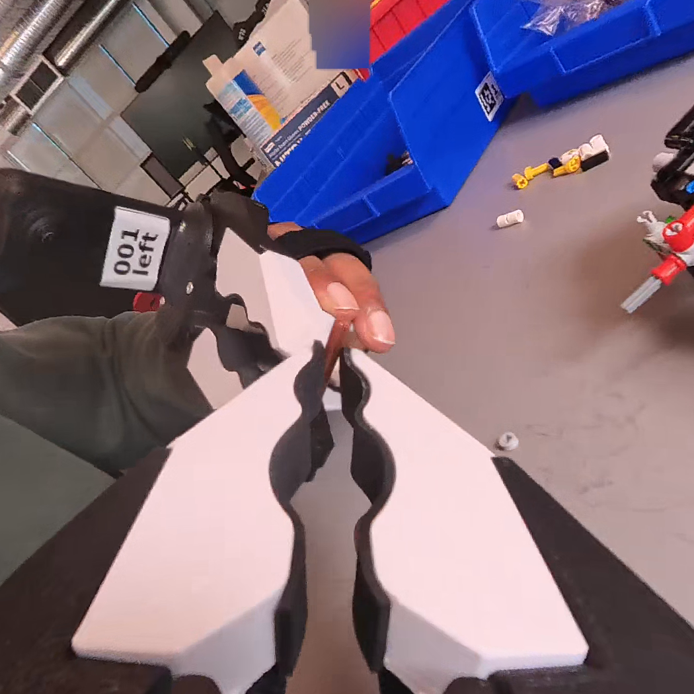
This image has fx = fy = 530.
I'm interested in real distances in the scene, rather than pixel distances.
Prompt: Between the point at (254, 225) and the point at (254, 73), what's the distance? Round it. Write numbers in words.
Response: one hundred fourteen centimetres

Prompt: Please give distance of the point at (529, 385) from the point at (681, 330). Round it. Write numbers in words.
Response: six centimetres

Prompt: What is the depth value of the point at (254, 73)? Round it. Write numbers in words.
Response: one hundred twenty-one centimetres

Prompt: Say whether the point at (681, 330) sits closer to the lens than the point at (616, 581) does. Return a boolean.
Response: false

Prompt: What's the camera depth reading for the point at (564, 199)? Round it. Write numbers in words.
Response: thirty-six centimetres

